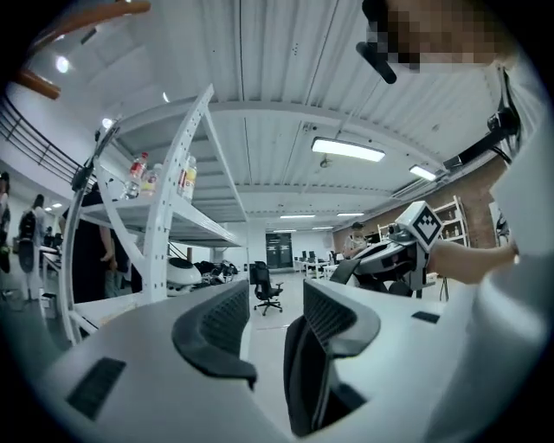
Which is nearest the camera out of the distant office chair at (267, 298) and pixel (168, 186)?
pixel (168, 186)
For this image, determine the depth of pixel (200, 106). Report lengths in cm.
34.7
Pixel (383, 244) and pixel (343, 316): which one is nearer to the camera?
pixel (343, 316)
